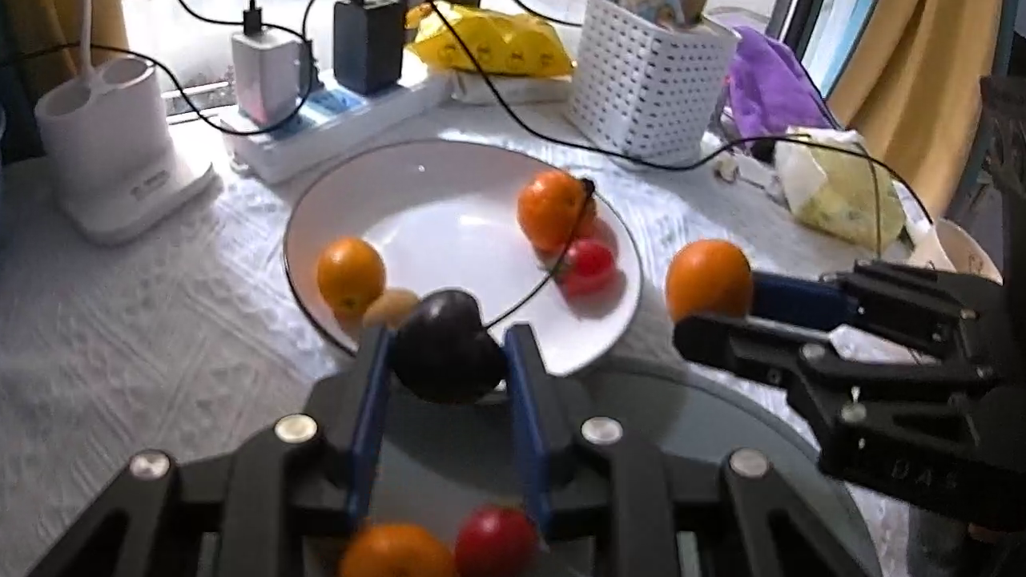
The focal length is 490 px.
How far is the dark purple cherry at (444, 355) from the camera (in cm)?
11.8
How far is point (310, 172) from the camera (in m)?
0.315
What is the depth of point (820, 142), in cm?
31.0
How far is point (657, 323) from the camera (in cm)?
24.5
